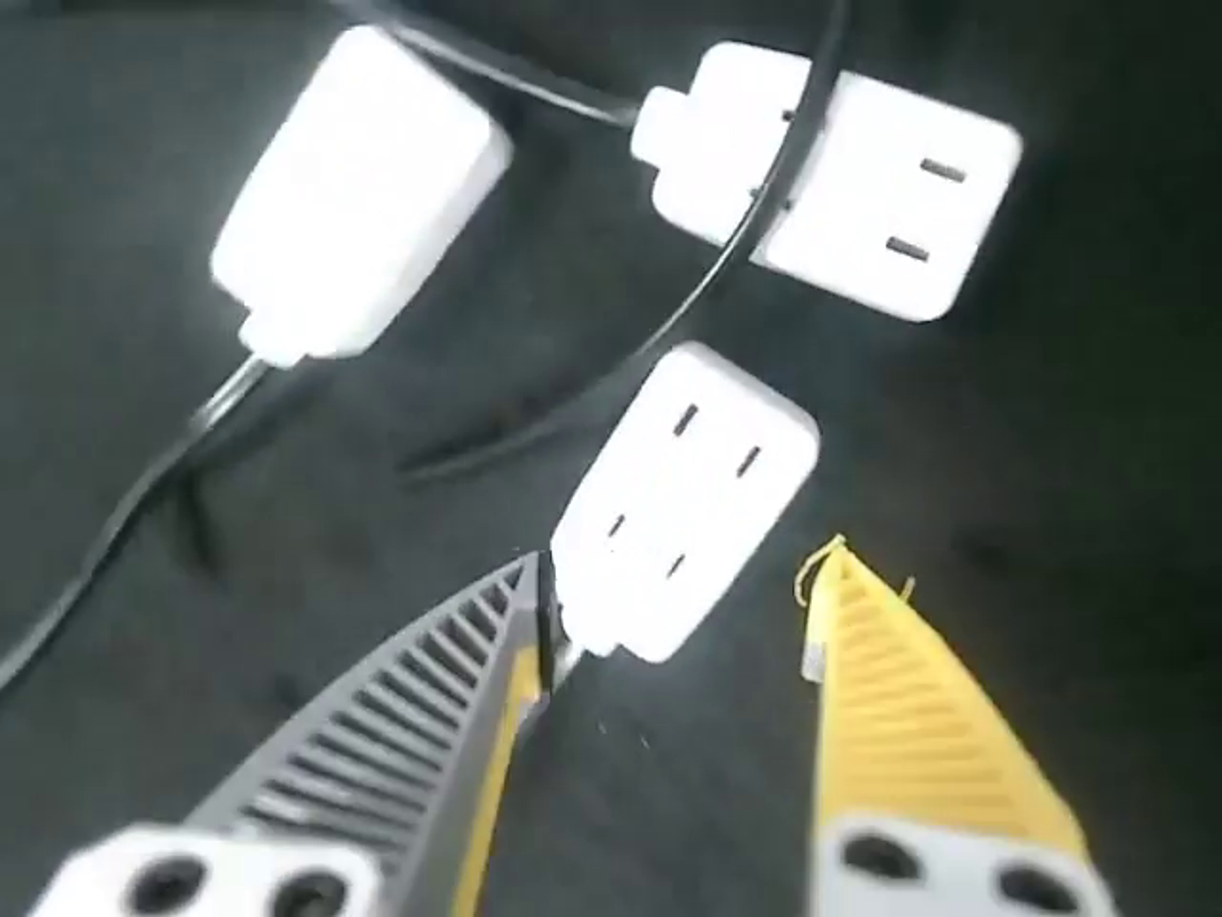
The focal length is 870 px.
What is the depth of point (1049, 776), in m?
0.158
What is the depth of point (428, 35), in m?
0.152
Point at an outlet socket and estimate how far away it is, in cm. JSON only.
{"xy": [692, 501], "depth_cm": 14.2}
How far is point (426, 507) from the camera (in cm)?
17.3
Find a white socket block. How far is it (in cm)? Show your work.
Location: (358, 186)
Edge pixels: (245, 344), (441, 76)
Apparent size = √((441 - 245)² + (344 - 76)²) = 332 px
Physical size ≈ 5.9 cm
Distance from the camera = focal length · physical size / apparent size = 870 · 5.9 / 332 = 15.5 cm
